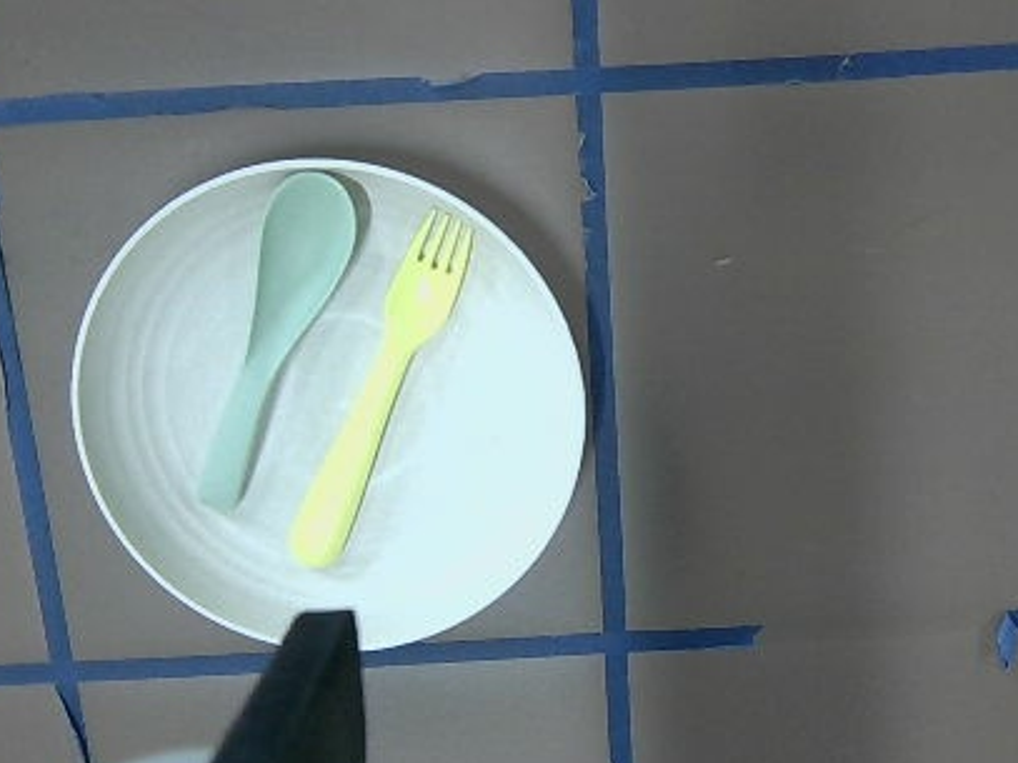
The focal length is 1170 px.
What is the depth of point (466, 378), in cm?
47.6
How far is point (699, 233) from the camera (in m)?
0.466
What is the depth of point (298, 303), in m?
0.461
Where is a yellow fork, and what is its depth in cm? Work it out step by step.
Pixel: (431, 278)
Edge pixels: (303, 563), (455, 220)
Apparent size = sqrt((455 - 303)^2 + (563 - 220)^2) = 375 px
Physical size ≈ 15.5 cm
Distance from the camera = focal length * physical size / apparent size = 1170 * 15.5 / 375 = 48.4 cm
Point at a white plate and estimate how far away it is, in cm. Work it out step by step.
Pixel: (473, 479)
Edge pixels: (73, 405), (584, 405)
Apparent size = 584 - 73 = 511 px
Physical size ≈ 20.2 cm
Distance from the camera = focal length * physical size / apparent size = 1170 * 20.2 / 511 = 46.3 cm
